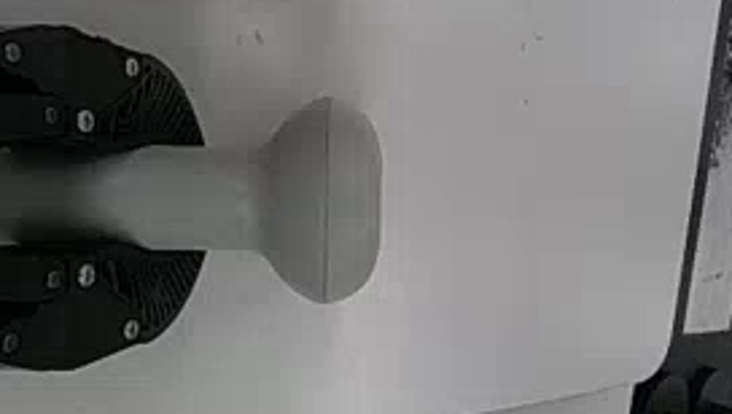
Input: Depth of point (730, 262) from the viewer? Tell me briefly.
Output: Roughly 224.7 cm from the viewpoint.
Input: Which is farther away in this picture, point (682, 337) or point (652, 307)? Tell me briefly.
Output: Farther: point (682, 337)
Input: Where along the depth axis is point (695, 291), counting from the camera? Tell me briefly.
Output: 210.1 cm from the camera.
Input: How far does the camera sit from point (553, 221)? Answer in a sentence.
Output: It's 35.7 cm away.
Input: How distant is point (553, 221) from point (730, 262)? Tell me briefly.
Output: approx 231.6 cm
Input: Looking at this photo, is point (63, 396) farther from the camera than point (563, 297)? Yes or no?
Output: no
